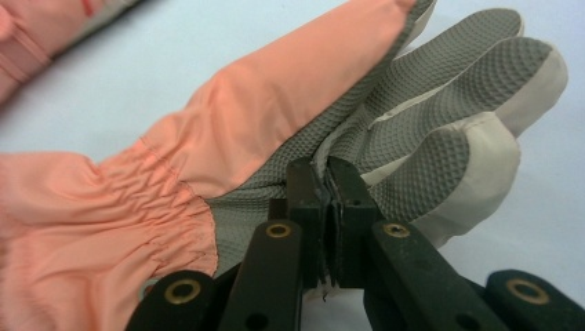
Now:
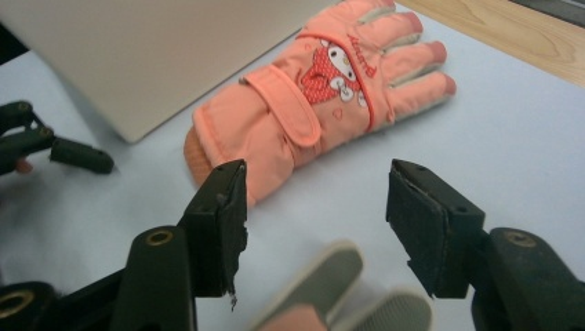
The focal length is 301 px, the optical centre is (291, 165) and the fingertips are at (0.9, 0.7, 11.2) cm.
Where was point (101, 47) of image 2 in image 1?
out of view
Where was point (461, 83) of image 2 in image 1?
out of view
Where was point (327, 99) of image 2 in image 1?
out of view
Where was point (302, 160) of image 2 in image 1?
[24, 71]
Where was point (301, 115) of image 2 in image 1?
out of view
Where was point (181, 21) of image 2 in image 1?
out of view
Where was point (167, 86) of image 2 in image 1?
out of view
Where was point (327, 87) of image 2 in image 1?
out of view
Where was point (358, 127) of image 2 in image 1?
[70, 10]
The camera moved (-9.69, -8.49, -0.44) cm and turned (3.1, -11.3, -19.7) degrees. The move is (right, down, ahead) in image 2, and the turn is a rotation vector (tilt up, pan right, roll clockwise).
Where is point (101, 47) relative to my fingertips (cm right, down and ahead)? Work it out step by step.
Same point in image 1: out of view, so can't triangulate
Depth ~ 18.7 cm
Right of the camera ~ -12.0 cm
Down from the camera ~ -7.4 cm
From the fingertips = (right, down, depth) - fingertips = (-12.0, -7.4, 18.7) - (0.9, 0.7, 11.2) = (-12.9, -8.1, 7.5) cm
Is that point where the fingertips would close? no
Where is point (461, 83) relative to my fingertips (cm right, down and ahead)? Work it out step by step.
Same point in image 1: out of view, so can't triangulate
Depth ~ 24.2 cm
Right of the camera = (x - centre x) * depth / focal length = (461 - 291) * 24.2 / 301 = 13.7 cm
Down from the camera = (y - centre y) * depth / focal length = (83 - 165) * 24.2 / 301 = -6.6 cm
From the fingertips = (right, down, depth) - fingertips = (13.7, -6.6, 24.2) - (0.9, 0.7, 11.2) = (12.8, -7.3, 13.0) cm
Is that point where the fingertips would close? no
